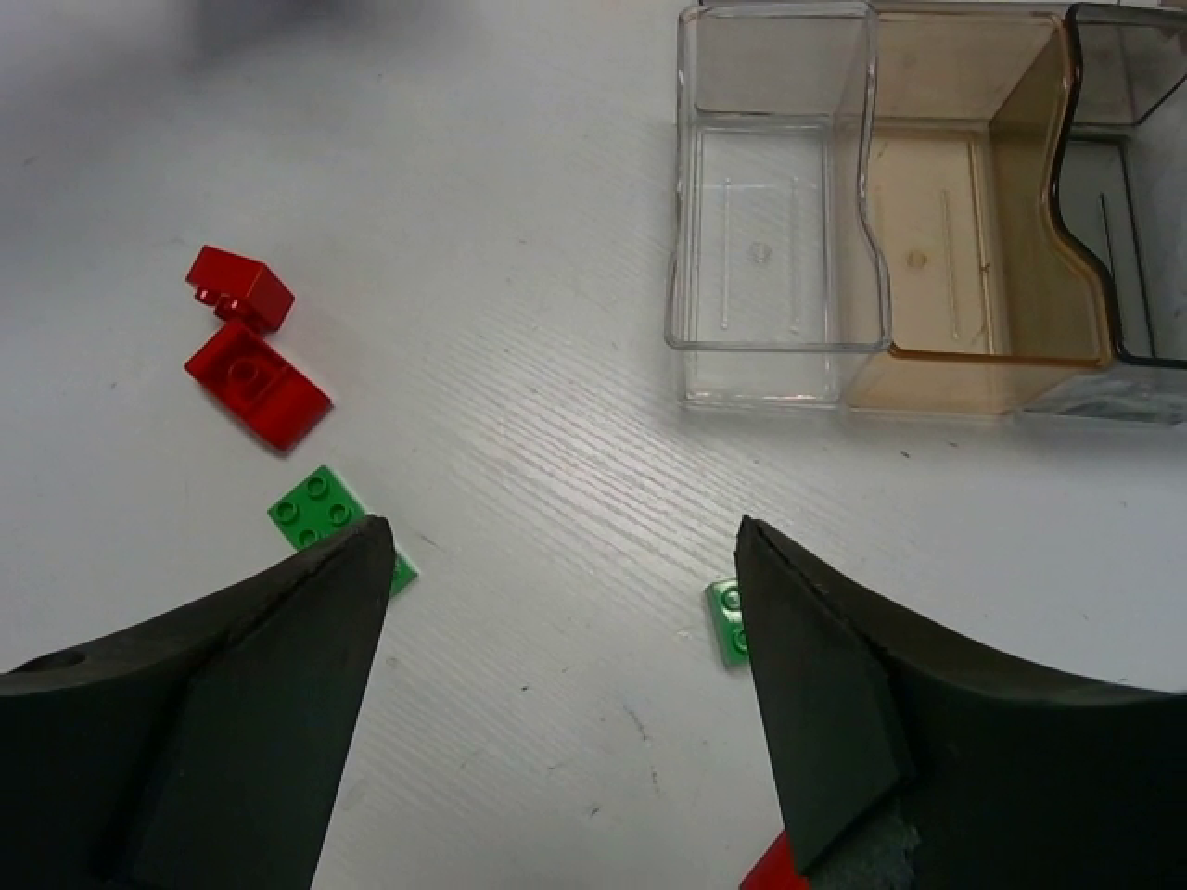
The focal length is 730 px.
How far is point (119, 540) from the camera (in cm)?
31.8
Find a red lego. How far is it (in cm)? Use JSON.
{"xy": [236, 366], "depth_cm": 31.8}
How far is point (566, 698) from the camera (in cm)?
29.2
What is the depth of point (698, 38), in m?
0.319
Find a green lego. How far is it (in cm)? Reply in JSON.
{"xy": [319, 508], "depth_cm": 31.2}
